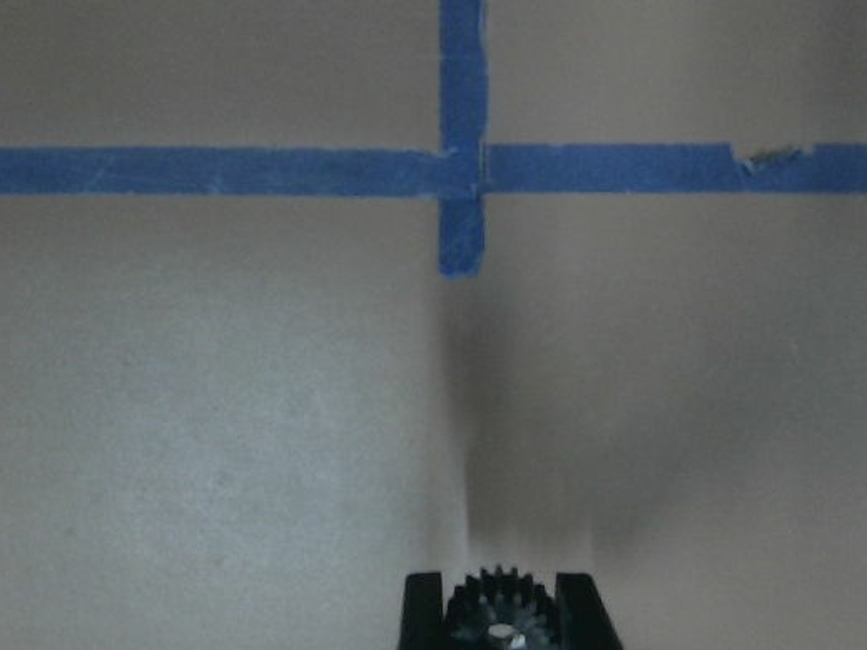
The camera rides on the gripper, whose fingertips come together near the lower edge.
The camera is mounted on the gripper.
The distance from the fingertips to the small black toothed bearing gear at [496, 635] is 0.5 inches.
